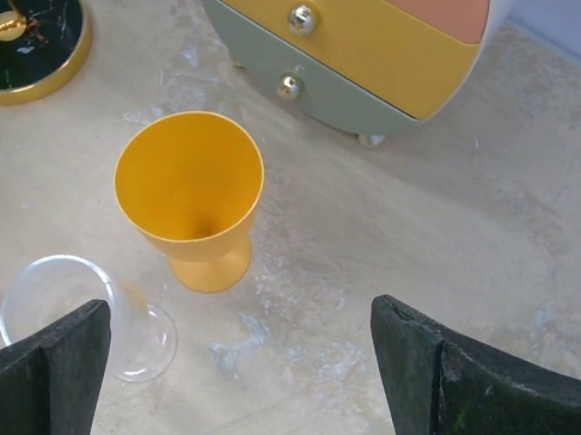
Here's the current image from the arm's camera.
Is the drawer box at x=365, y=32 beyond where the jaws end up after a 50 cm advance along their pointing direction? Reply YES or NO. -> NO
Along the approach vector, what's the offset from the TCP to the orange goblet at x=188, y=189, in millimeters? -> 166 mm
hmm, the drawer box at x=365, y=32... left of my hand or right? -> right
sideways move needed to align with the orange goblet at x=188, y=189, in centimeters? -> left: 3.7 cm
